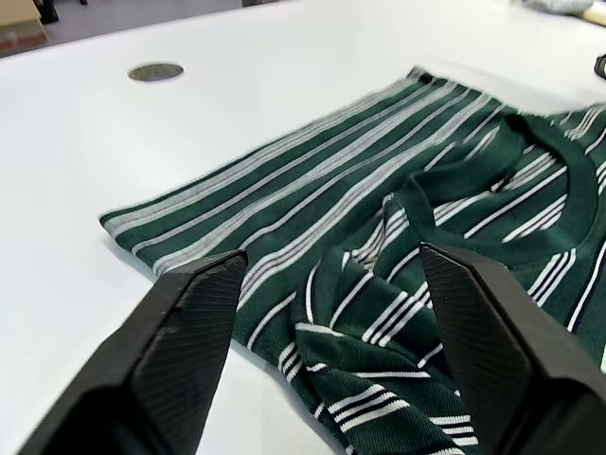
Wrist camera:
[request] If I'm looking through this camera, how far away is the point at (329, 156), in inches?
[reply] approx. 9.9 in
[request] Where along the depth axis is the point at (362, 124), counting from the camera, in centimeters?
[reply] approx. 29.3 cm
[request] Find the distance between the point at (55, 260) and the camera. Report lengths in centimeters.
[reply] approx. 17.1 cm
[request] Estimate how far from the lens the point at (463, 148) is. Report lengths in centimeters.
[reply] approx. 26.1 cm
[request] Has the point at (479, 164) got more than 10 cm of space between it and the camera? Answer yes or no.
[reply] yes
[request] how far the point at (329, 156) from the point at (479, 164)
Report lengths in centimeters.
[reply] approx. 12.6 cm
